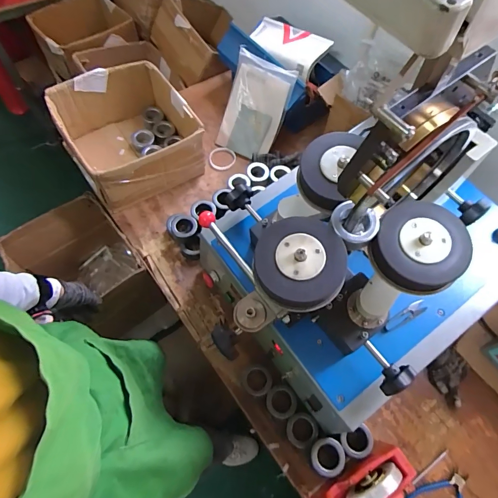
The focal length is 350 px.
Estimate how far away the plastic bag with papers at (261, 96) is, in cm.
107.0
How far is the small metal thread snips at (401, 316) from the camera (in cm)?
68.4
